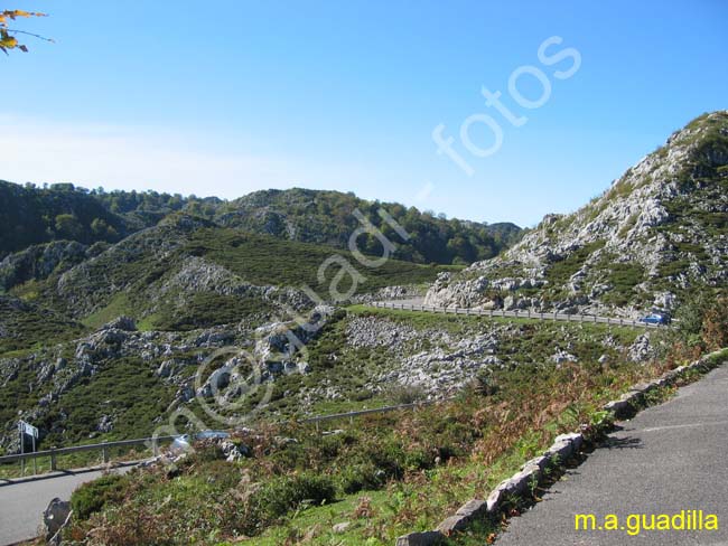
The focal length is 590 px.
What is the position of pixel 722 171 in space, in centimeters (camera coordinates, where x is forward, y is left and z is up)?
(5378, -3280, 926)

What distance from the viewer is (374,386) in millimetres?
35406

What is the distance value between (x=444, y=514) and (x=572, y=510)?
4.72ft

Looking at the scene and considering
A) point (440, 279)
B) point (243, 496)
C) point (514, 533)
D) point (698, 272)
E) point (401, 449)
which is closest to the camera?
point (514, 533)

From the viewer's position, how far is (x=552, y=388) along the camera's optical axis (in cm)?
1292

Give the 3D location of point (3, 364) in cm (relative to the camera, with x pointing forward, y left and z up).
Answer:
(4753, 2908, -737)

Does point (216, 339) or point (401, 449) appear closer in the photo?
point (401, 449)

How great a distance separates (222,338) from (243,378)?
11436 millimetres

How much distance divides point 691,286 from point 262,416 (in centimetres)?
2842

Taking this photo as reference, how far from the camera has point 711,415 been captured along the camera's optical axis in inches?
382

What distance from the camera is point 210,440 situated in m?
15.7

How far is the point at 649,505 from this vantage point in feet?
21.4

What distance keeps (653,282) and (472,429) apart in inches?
1277

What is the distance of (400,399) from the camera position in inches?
1183

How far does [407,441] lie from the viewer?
1265 cm

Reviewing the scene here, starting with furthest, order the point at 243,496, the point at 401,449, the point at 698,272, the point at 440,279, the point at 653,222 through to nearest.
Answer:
the point at 440,279
the point at 653,222
the point at 698,272
the point at 401,449
the point at 243,496

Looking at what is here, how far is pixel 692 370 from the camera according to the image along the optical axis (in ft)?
41.2

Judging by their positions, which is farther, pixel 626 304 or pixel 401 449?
pixel 626 304

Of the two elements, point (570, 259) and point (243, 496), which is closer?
point (243, 496)

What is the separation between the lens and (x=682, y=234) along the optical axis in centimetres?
4556

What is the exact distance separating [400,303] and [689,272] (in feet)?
79.4

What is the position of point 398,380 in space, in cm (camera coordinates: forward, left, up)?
(3516, -204, -646)

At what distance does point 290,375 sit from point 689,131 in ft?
161
